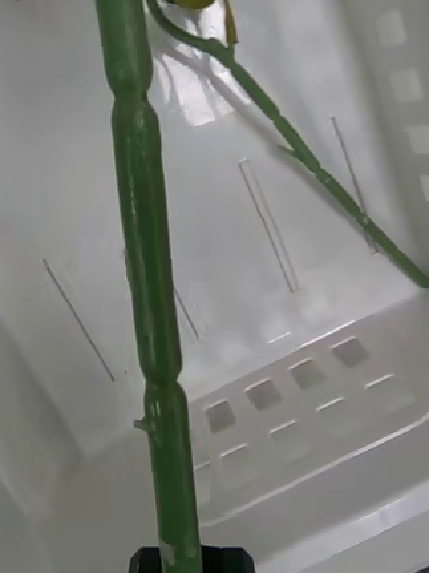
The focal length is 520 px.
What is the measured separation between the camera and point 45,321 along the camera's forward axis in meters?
0.260

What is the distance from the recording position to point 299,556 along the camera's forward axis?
7.68 inches

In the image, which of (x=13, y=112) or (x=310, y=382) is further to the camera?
(x=310, y=382)

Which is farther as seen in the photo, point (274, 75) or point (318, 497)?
point (274, 75)

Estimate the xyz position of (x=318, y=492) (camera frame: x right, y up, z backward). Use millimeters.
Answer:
(42, -84, -212)

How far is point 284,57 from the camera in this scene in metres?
0.245

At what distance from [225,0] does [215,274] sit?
0.125m

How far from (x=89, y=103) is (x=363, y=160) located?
13.5 centimetres

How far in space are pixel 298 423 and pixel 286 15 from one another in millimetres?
188

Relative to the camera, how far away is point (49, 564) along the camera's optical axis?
0.750 ft

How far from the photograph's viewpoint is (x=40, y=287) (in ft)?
0.835

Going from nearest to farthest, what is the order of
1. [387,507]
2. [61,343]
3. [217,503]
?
[387,507] < [217,503] < [61,343]

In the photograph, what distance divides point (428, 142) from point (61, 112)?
166mm

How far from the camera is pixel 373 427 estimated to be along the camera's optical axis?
23.0 centimetres

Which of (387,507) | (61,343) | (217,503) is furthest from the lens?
(61,343)

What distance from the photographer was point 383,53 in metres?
0.240

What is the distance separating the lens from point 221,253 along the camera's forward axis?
0.266 m

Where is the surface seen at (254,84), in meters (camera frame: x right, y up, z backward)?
(0.018, 0.093, -0.245)

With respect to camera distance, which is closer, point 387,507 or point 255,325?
point 387,507

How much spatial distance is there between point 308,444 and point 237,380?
2.47 inches

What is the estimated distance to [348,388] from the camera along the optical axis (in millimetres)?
258

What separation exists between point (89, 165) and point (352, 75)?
0.429 feet

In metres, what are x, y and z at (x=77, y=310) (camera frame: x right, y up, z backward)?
(-0.069, -0.012, -0.262)
